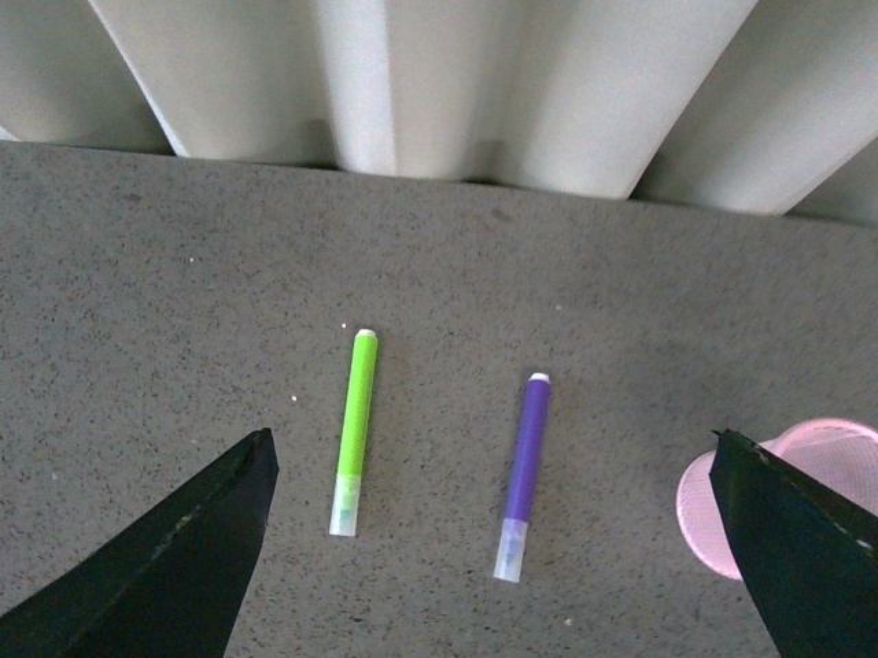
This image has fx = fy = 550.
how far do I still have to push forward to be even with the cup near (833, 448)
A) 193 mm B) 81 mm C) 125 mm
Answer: C) 125 mm
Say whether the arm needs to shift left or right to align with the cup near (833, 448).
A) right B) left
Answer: A) right
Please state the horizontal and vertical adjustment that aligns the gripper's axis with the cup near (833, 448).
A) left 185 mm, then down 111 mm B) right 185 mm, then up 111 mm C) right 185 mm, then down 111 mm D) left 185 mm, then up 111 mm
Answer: C) right 185 mm, then down 111 mm
